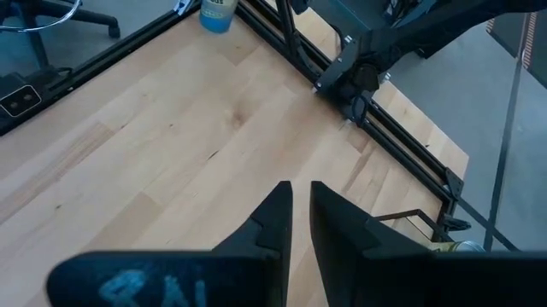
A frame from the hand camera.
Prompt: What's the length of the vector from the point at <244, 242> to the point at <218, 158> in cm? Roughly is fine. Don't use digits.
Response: forty-four centimetres

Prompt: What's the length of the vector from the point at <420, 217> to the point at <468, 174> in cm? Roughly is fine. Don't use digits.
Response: two hundred thirteen centimetres

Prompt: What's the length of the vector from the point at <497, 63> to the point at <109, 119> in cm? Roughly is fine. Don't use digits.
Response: three hundred sixty-one centimetres

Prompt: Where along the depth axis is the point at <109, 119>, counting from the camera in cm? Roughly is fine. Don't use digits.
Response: forty-five centimetres

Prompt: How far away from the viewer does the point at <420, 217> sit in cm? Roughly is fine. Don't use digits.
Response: forty centimetres

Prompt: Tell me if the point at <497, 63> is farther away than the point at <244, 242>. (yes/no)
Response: yes

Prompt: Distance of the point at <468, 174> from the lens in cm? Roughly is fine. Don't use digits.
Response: two hundred nine centimetres

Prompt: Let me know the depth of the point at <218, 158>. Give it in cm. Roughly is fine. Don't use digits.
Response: fifty centimetres

